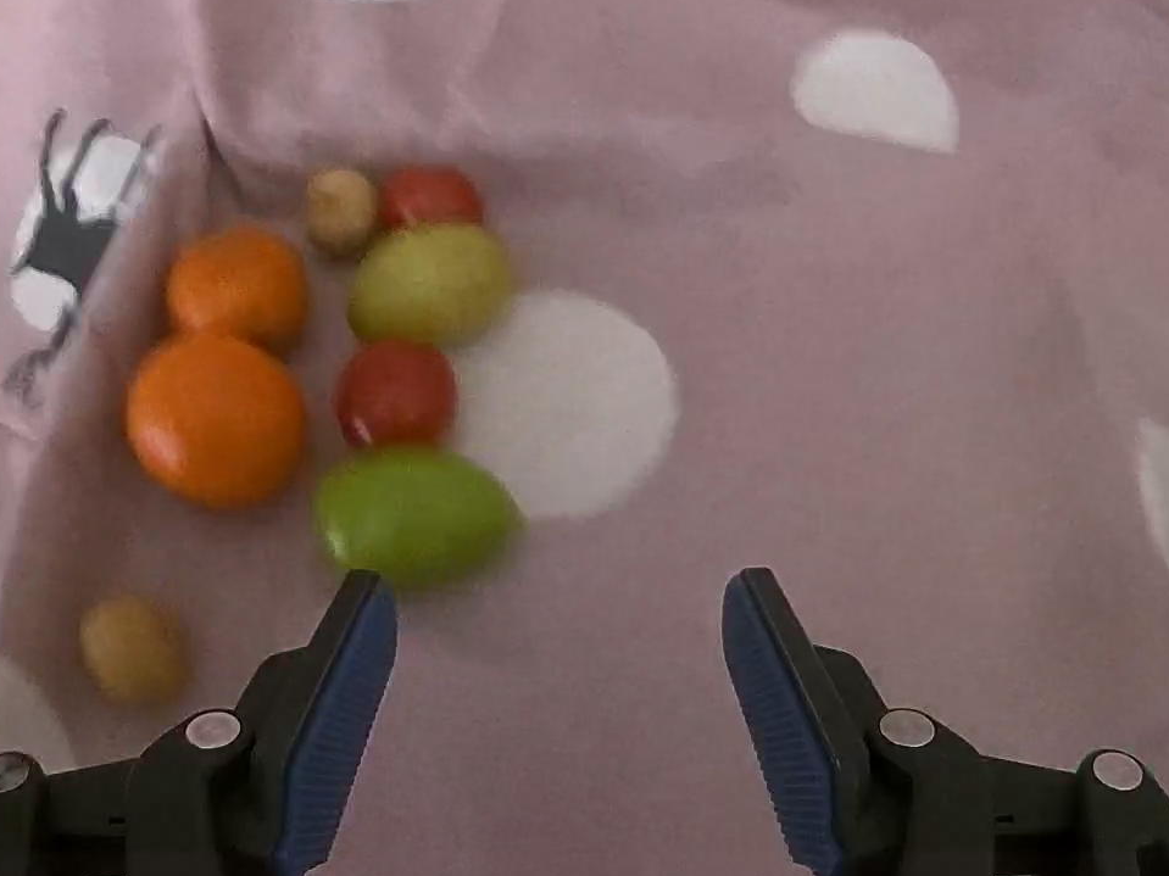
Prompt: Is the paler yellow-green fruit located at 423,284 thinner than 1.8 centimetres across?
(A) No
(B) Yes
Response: (A) No

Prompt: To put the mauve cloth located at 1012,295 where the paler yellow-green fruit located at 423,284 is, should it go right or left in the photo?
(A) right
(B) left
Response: (B) left

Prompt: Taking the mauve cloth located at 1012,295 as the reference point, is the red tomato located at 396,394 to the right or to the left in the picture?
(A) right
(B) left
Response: (B) left

